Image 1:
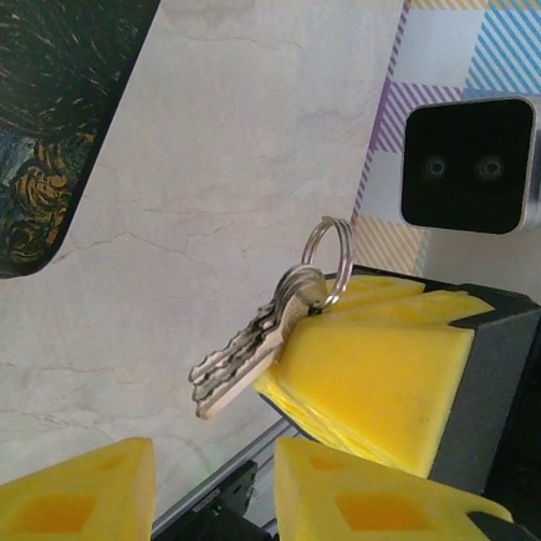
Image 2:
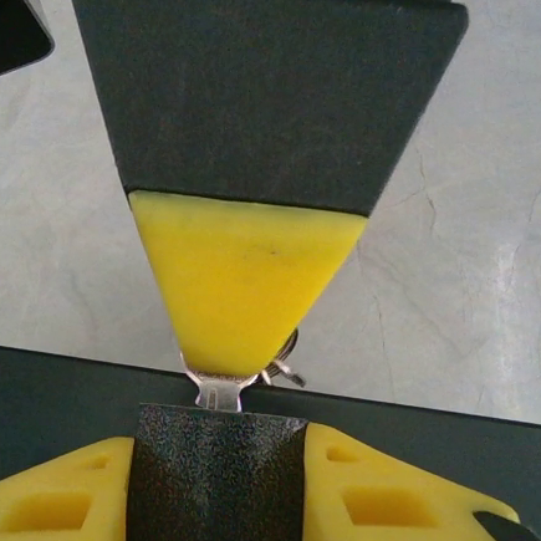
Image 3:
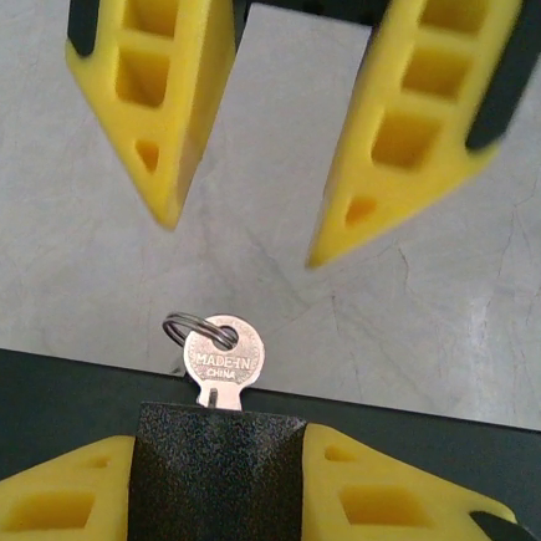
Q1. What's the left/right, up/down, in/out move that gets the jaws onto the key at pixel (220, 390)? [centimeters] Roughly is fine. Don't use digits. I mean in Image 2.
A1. right zero centimetres, up one centimetre, forward one centimetre

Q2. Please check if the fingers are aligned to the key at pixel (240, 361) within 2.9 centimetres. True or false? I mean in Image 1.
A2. true

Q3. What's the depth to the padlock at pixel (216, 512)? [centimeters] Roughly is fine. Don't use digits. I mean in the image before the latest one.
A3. eight centimetres

